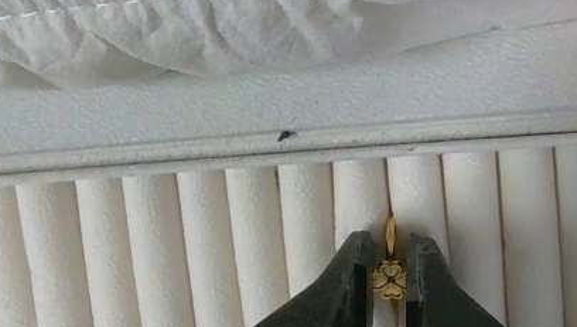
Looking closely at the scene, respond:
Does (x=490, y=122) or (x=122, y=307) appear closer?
(x=490, y=122)

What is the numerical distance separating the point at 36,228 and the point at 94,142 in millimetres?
35

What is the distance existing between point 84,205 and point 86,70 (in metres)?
0.061

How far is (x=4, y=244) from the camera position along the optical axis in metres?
0.178

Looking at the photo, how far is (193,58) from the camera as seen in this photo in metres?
0.112

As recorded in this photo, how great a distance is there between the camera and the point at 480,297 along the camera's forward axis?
141mm

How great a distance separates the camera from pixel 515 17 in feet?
0.375

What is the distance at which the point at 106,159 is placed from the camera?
157 millimetres

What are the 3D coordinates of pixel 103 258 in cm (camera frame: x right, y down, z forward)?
(-4.6, 2.4, 16.9)

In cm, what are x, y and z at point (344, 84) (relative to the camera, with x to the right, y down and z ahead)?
(1.2, -1.7, 13.4)

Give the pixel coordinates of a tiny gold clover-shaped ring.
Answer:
(388,279)

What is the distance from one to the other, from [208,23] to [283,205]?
0.063 m

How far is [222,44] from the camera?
0.347 feet

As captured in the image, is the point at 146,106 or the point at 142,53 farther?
the point at 146,106

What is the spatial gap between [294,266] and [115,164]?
50 millimetres

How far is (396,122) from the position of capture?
13.3 centimetres

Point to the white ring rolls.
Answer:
(163, 261)

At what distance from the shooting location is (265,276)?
0.514 ft

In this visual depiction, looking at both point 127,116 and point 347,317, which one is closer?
point 347,317

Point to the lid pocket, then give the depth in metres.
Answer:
(290, 13), 0.099 metres
